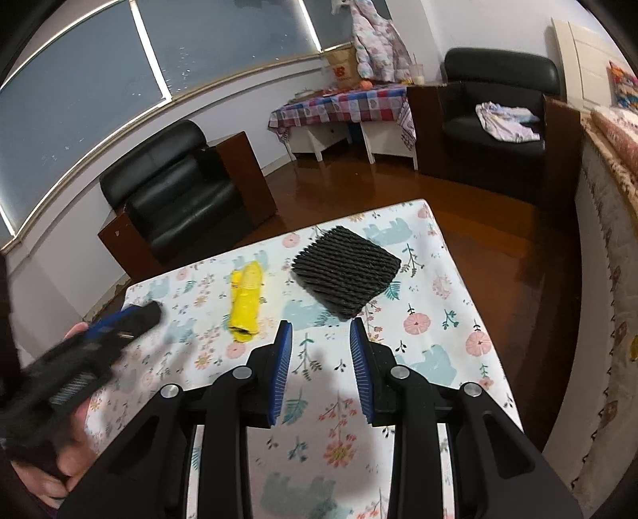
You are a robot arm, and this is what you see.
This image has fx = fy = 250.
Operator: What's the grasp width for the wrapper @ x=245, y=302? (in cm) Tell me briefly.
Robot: Probably around 3.1 cm.
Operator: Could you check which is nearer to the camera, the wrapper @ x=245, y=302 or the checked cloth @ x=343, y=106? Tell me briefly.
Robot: The wrapper, it seems.
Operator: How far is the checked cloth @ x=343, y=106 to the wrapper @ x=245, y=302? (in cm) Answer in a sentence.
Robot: It comes to 157.2 cm.
